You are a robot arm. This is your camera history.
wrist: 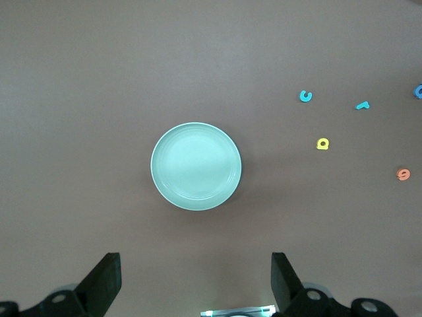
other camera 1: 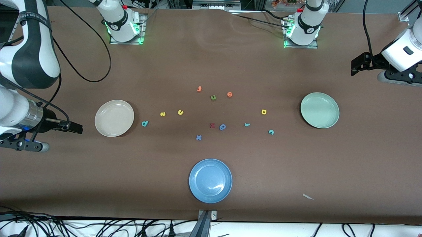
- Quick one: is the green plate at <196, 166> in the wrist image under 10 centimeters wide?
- No
